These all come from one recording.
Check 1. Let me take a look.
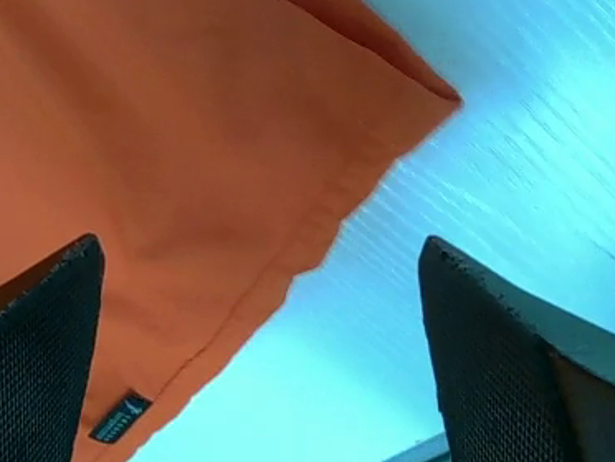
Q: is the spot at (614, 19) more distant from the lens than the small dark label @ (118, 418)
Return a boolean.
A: false
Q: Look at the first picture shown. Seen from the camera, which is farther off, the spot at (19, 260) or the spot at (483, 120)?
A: spot at (19, 260)
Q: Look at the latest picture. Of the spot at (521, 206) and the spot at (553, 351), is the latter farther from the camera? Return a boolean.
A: false
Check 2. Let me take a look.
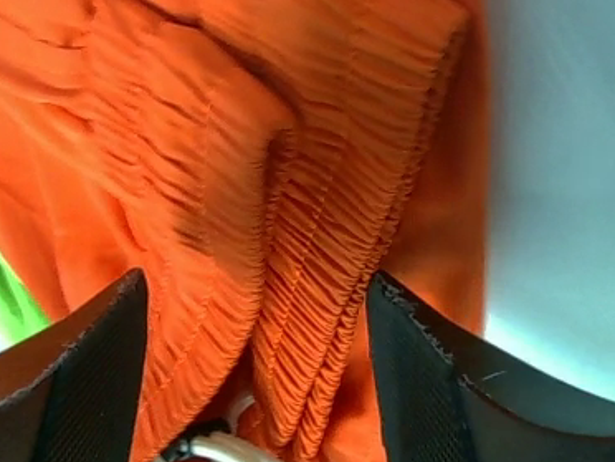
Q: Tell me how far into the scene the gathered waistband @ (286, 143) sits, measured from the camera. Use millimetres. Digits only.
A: 146
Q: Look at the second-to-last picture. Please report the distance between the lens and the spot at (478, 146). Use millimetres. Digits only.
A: 204
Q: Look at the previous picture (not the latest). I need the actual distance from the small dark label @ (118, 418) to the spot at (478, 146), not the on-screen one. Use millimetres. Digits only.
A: 205
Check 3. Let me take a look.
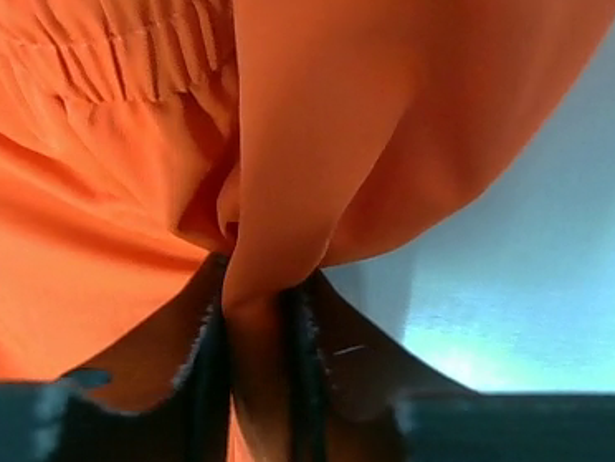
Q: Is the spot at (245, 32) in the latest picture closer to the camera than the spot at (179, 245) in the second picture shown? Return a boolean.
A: true
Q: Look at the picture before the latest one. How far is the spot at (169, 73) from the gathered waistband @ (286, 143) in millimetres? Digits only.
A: 32
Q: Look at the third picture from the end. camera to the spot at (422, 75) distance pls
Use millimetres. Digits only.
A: 194
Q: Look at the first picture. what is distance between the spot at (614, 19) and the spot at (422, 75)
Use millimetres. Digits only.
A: 52
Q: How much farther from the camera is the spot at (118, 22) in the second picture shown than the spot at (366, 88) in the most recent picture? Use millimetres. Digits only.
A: 22
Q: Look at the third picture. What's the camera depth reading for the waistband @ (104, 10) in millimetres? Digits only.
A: 135
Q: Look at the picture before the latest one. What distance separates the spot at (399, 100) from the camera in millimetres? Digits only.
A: 133
